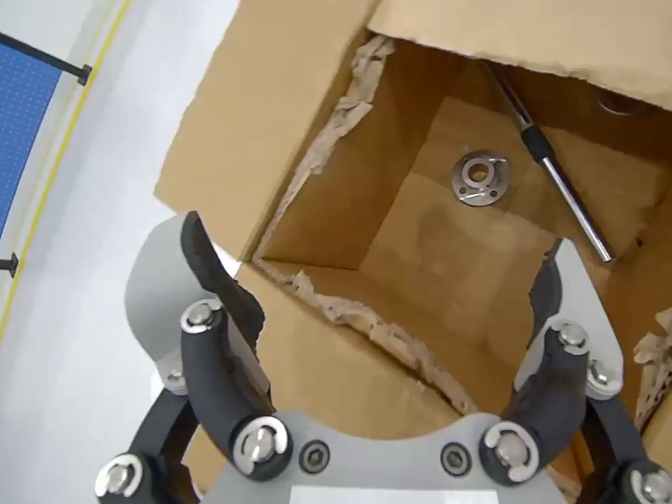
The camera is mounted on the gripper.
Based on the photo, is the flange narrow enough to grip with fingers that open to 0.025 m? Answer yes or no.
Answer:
no
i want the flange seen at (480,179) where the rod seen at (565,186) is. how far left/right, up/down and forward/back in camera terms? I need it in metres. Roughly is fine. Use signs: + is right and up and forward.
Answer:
0.06, -0.01, -0.04
